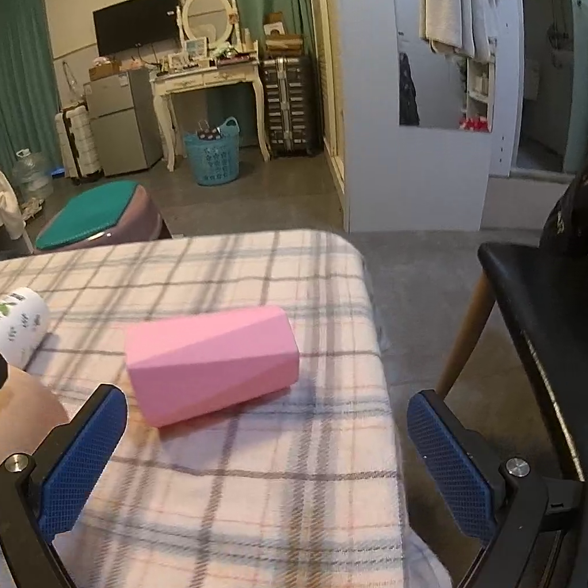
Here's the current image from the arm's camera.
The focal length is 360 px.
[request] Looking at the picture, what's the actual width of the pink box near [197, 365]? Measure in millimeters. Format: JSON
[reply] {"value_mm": 56}
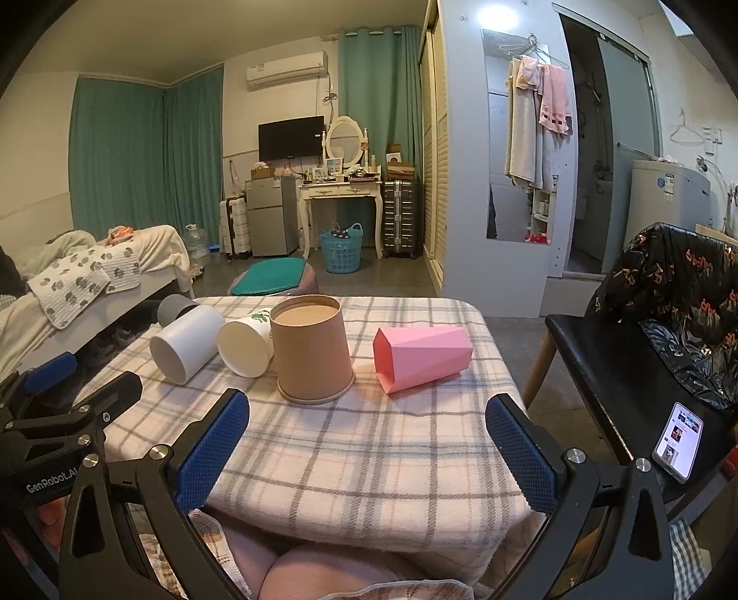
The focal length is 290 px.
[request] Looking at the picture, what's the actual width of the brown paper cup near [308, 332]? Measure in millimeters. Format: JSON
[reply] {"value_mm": 74}
